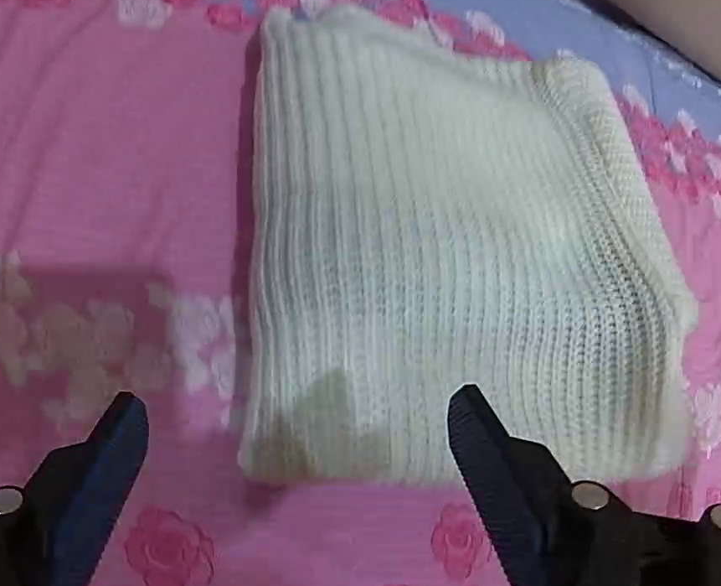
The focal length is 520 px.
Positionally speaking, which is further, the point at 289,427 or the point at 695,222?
the point at 695,222

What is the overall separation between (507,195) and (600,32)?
16.52 inches

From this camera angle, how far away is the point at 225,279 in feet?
0.803

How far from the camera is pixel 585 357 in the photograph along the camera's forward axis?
248 millimetres

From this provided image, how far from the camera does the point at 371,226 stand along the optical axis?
0.735 feet

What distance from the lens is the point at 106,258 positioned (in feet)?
0.733

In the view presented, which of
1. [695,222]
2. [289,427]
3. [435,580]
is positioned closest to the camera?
[289,427]

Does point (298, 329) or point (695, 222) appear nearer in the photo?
point (298, 329)

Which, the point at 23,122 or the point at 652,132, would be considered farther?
the point at 652,132

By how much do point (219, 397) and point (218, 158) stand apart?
12.8 centimetres

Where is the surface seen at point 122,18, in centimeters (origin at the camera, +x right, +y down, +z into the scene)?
(-15.1, -17.9, 27.8)

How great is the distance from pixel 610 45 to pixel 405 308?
1.634ft

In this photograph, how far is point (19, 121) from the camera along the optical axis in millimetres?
226

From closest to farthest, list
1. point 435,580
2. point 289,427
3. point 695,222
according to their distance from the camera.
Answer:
point 289,427 → point 435,580 → point 695,222

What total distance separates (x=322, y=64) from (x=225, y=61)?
84 millimetres

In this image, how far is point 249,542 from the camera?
0.675 feet

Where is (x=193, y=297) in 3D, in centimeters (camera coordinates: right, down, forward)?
(-7.8, 0.2, 23.5)

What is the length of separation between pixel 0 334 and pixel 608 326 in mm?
297

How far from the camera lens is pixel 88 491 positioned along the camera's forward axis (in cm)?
7.5

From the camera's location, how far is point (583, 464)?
0.239m

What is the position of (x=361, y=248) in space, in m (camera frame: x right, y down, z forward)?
(0.000, -0.019, 0.219)

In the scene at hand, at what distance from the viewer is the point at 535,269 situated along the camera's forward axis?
250 millimetres

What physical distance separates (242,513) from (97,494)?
0.145m
